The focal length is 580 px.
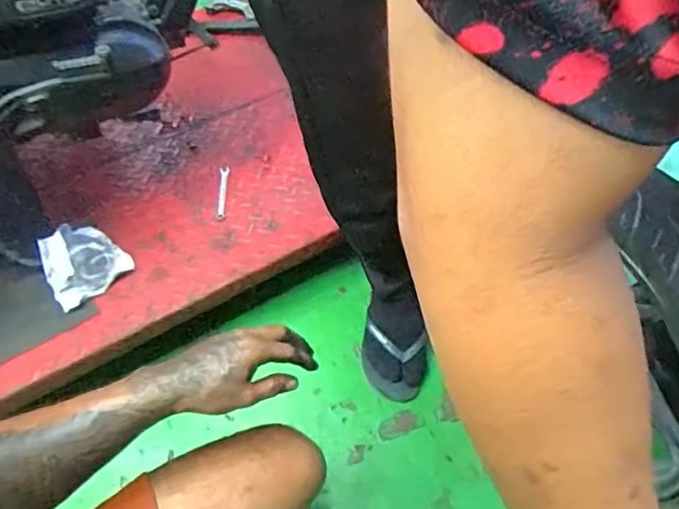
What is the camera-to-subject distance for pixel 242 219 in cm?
98.2

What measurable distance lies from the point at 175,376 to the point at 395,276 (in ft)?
1.478

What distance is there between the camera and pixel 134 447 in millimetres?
862

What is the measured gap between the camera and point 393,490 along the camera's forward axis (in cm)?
87.6

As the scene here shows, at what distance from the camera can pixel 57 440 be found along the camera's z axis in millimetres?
498

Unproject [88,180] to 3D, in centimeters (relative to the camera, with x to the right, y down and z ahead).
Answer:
(-44.7, -13.3, 103.1)

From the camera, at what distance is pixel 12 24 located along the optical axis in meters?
0.649

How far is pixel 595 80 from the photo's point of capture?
0.512 feet

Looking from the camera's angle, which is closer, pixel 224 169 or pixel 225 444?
pixel 225 444

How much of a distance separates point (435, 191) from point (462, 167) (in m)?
0.017

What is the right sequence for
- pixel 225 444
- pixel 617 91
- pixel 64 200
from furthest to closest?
pixel 64 200
pixel 225 444
pixel 617 91

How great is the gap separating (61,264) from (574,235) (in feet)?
2.790

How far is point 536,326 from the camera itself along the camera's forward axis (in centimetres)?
21.2

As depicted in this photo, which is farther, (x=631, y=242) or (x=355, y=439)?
(x=355, y=439)

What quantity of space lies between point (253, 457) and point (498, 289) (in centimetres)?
47.3

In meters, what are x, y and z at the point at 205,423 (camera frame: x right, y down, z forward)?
(-0.209, 0.263, 0.900)

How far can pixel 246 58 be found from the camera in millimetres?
1205

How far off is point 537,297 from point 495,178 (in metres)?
0.050

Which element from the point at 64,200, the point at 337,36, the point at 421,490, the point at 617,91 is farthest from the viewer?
the point at 64,200

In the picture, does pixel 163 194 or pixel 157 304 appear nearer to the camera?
pixel 157 304

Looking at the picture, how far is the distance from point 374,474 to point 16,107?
0.708 metres

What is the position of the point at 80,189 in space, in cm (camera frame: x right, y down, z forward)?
(-45.9, -11.6, 102.2)

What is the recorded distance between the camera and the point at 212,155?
106.7 cm
